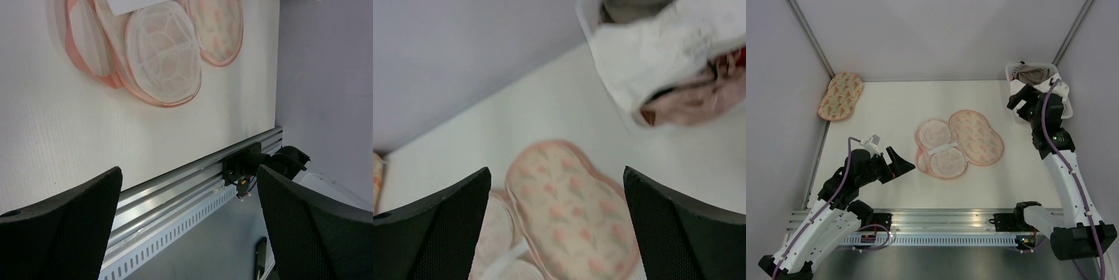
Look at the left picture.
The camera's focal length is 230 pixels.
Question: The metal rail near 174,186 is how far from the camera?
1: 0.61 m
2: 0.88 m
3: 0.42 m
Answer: 3: 0.42 m

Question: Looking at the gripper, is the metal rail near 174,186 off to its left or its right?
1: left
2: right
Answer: 1: left

